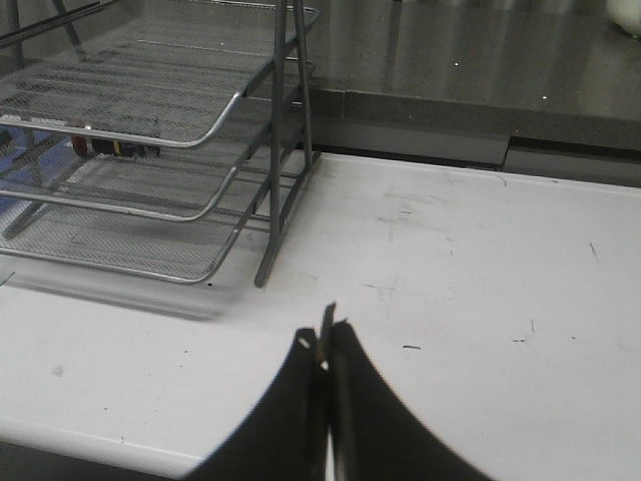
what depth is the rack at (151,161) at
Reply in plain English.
The camera sees the rack at (151,161) at a depth of 64.2 cm.

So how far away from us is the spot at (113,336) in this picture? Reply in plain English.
The image puts the spot at (113,336) at a depth of 42.6 cm.

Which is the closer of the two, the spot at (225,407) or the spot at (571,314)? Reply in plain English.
In the comparison between the spot at (225,407) and the spot at (571,314), the closer to the camera is the spot at (225,407).

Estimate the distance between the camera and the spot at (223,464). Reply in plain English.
The camera is separated from the spot at (223,464) by 6.5 cm.

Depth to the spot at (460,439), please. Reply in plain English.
The distance between the lens and the spot at (460,439) is 36.0 cm.

